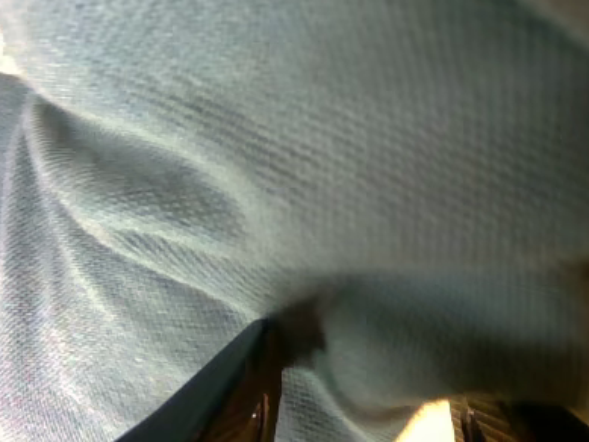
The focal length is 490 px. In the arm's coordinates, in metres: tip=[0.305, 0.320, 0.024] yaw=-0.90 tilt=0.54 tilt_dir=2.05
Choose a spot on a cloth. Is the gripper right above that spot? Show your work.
Cloth: pixel (149, 232)
Spot straight below the gripper: (361, 347)
Offset right in the image ≈ -0.044 m
Offset up in the image ≈ 0.018 m
Image right, in the arm's axes = (cos(yaw), sin(yaw)) = (cos(-0.90), sin(-0.90)) = (0.622, -0.783)
Image up, in the arm's axes = (-sin(yaw), cos(yaw)) = (0.783, 0.622)
Move = offset right × image right + offset up × image up = -0.044 × (0.622, -0.783) + 0.018 × (0.783, 0.622) = (-0.013, 0.046) m
Target = tip + move = (0.305, 0.320) + (-0.013, 0.046) = (0.292, 0.366) m
Length of the move = √((-0.013)² + 0.046²) = 0.048 m
Lined up (within 0.02 m)? 0.048 ≥ 0.02, so no
